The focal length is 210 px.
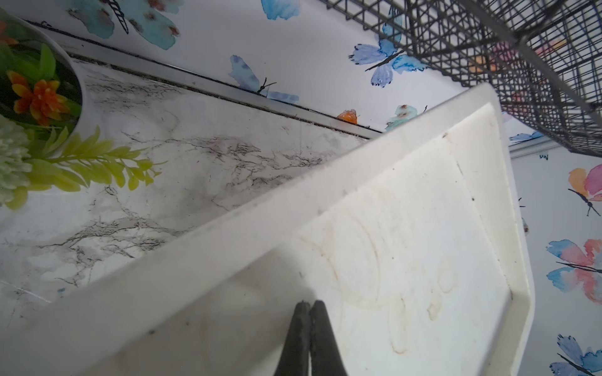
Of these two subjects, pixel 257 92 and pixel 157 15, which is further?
pixel 257 92

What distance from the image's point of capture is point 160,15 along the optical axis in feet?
0.77

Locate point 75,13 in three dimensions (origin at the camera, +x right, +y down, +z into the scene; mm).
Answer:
(-253, -185, 234)

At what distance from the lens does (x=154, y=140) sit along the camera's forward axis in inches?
10.14

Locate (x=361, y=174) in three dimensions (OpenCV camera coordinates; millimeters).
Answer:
(23, -6, 84)

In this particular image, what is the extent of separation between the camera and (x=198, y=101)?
28.9 centimetres

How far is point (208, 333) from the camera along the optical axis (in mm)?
76

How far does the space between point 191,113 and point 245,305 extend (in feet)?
0.90

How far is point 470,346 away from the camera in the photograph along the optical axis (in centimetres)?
14.5

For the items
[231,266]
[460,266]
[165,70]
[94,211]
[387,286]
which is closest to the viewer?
[231,266]

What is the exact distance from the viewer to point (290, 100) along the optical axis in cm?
35.2

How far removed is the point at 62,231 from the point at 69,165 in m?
0.12

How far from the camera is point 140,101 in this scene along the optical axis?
0.26 m

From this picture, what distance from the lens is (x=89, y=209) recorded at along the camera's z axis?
22.4 centimetres

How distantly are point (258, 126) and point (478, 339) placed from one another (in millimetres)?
321

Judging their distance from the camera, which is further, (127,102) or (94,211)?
(127,102)

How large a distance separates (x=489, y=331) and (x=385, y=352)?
11.0 centimetres

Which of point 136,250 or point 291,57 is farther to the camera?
point 291,57

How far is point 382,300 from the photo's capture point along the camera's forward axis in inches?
4.39

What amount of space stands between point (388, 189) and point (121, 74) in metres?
0.33

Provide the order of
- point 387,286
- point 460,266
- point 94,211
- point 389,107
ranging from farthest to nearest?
point 389,107, point 94,211, point 460,266, point 387,286

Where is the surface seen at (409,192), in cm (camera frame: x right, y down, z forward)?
(6.3, 0.0, 12.6)

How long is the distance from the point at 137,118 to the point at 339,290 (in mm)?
295
